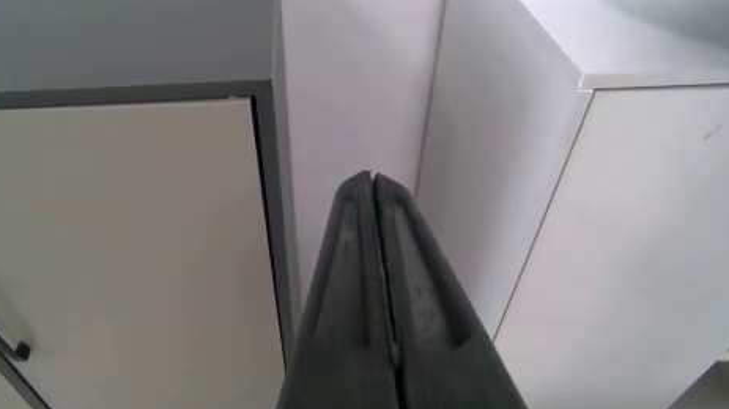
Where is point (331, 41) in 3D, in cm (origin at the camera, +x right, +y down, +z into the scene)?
(-3.5, -16.8, 53.0)

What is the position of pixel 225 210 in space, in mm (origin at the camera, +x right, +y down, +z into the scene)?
(-89, 4, 323)

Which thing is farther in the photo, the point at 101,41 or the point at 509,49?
the point at 509,49

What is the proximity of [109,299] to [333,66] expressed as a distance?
1.061ft

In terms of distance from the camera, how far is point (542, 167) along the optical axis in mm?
335

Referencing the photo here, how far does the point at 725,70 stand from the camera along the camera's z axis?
0.294m

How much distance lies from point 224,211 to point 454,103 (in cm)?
26.9

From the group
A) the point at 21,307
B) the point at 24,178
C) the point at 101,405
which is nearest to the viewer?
the point at 24,178

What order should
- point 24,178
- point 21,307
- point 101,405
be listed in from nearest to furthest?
point 24,178
point 21,307
point 101,405

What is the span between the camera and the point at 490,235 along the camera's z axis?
1.412 ft

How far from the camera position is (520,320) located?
1.439ft

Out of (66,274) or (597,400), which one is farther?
(597,400)

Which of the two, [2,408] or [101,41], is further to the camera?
[2,408]

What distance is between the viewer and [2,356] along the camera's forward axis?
1.296ft

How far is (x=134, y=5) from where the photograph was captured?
1.095 feet

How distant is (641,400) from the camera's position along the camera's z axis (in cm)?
56.4

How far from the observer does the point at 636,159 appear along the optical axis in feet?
1.078

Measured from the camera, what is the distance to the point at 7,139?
269 millimetres

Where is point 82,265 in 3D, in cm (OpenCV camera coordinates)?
(-19.3, 4.2, 33.8)

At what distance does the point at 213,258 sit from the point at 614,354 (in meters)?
0.379

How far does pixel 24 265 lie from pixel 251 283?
0.154 metres

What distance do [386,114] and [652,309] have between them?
326mm

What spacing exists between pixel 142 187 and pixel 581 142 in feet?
0.870
